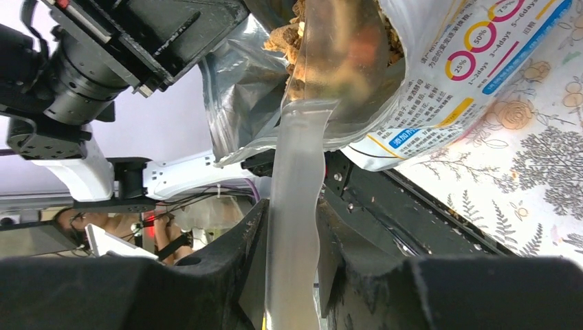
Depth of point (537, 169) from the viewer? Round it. Close to 26 centimeters.
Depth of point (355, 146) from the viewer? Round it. Close to 25 centimeters.
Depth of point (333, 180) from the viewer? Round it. Close to 53 centimeters.
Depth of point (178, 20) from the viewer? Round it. Close to 21 centimeters.
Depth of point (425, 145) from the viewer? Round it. Close to 25 centimeters.
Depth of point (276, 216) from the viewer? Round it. Close to 12 centimeters.
